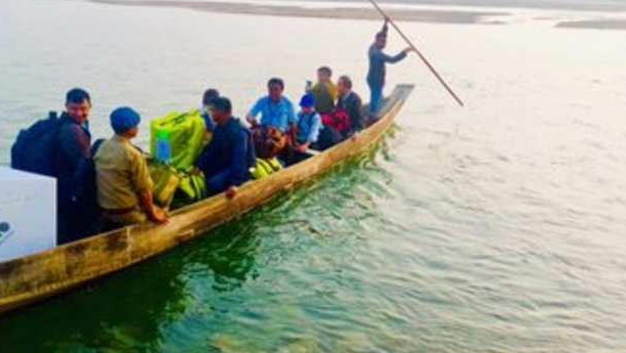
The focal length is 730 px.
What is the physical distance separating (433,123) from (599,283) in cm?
1012

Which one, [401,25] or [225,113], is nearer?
[225,113]

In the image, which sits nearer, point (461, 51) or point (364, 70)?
point (364, 70)

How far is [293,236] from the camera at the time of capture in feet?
33.1

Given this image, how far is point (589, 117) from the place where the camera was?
67.8 ft

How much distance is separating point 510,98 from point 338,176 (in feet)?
39.6

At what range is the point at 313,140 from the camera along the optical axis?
40.5 ft

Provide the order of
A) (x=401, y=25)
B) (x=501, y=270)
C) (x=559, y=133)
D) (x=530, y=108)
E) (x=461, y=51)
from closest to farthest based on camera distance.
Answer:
(x=501, y=270), (x=559, y=133), (x=530, y=108), (x=461, y=51), (x=401, y=25)

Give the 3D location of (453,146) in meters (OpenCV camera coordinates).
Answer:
(3.13, -0.66, 16.29)

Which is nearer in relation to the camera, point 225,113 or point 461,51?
point 225,113

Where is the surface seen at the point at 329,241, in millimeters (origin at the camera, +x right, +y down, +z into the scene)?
(232, 901, 10051)

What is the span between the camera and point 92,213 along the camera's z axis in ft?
26.0

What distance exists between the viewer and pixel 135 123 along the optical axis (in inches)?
291

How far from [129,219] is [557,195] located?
7.96 m

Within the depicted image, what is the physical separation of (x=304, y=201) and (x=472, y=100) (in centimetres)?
1237

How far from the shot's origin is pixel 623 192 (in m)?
13.2

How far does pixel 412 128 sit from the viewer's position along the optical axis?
18099 millimetres

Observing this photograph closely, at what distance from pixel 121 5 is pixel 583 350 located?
43.6 m

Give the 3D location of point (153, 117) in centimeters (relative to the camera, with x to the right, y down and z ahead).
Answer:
(-376, -140, 1724)

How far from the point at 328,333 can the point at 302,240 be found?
8.68 ft

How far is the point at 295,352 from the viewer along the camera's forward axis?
702cm

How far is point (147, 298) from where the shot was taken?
796 centimetres

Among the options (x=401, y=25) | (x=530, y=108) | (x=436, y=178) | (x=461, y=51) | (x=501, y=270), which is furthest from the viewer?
(x=401, y=25)
